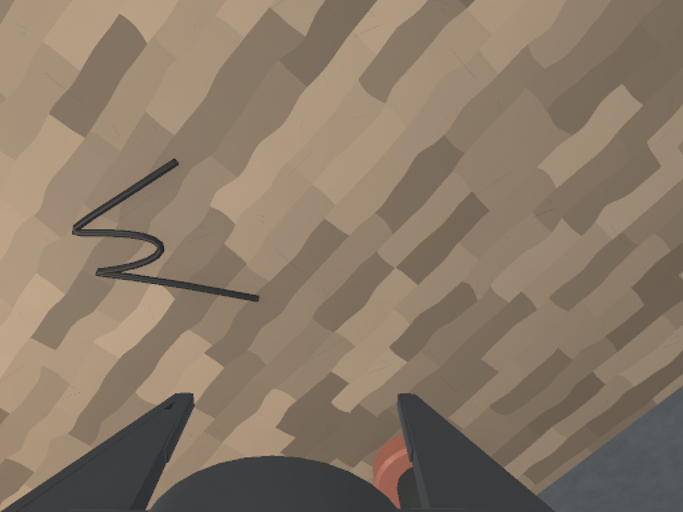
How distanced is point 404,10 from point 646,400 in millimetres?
395

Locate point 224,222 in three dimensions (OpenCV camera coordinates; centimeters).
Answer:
(-8.4, -2.5, 30.4)

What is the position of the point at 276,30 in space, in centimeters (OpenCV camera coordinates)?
(-4.0, -14.1, 26.2)

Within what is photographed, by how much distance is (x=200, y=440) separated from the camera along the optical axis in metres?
0.374

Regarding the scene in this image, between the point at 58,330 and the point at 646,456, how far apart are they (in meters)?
1.944

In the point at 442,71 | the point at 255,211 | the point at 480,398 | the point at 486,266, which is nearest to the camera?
the point at 442,71

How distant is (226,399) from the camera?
0.360m

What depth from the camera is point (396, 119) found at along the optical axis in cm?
28.5

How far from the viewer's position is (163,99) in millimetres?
272

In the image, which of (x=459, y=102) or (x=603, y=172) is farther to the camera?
(x=603, y=172)

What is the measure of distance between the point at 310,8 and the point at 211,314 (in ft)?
0.739

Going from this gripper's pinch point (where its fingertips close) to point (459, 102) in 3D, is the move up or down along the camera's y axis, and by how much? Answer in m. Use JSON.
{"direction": "up", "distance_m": 0.151}

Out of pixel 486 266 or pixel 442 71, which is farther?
pixel 486 266

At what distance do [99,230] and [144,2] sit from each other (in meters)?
0.151

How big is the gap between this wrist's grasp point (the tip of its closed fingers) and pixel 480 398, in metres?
0.287

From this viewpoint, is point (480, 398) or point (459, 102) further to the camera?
point (480, 398)

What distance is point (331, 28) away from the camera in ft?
0.864

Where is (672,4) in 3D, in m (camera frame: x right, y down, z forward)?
(0.212, -0.161, 0.270)

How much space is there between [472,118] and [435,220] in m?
0.075

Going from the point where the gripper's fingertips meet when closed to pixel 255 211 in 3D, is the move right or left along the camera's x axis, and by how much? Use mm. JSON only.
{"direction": "left", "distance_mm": 47}

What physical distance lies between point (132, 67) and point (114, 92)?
21 mm

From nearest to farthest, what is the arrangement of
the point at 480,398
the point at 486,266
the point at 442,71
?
the point at 442,71
the point at 486,266
the point at 480,398

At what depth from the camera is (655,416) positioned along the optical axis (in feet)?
4.874

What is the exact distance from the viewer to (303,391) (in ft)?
1.185

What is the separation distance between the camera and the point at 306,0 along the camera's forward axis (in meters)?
0.257

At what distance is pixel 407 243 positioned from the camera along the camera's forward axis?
318 mm

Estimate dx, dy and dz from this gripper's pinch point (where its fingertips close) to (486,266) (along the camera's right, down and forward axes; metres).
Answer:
(0.128, -0.039, 0.191)
